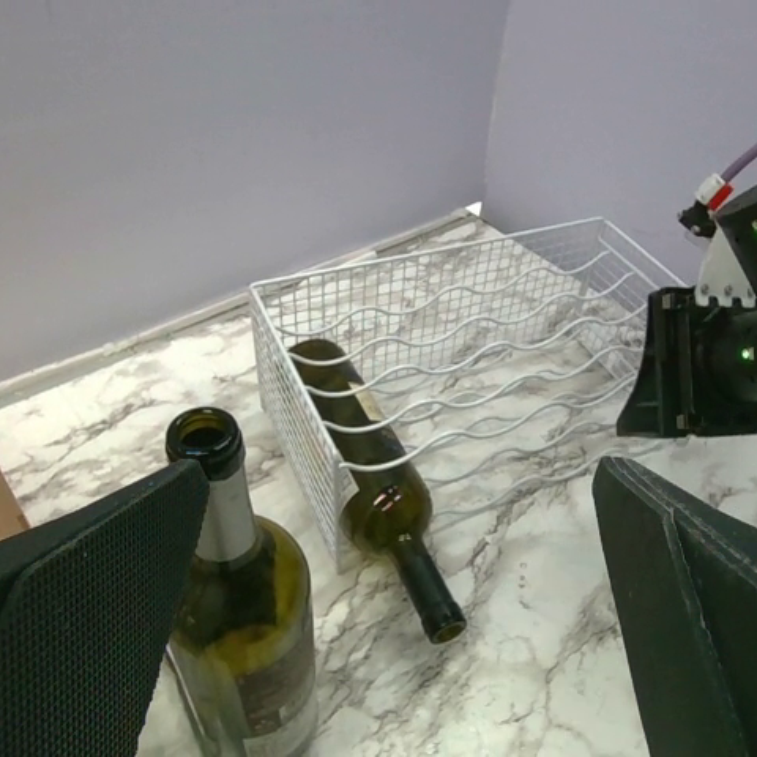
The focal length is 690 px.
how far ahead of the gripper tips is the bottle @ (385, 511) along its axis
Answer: ~17.8 cm
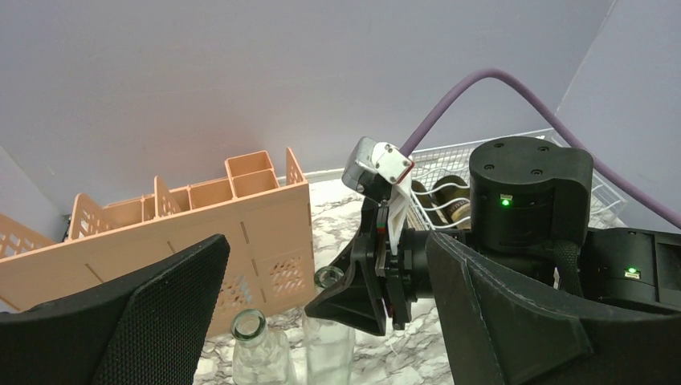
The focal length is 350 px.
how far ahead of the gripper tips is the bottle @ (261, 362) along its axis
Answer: ~0.8 cm
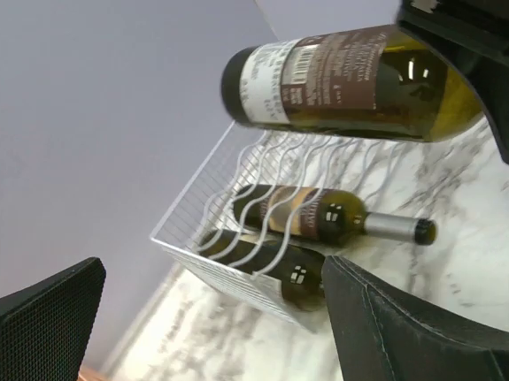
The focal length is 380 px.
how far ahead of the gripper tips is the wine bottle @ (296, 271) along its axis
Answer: ~14.9 cm
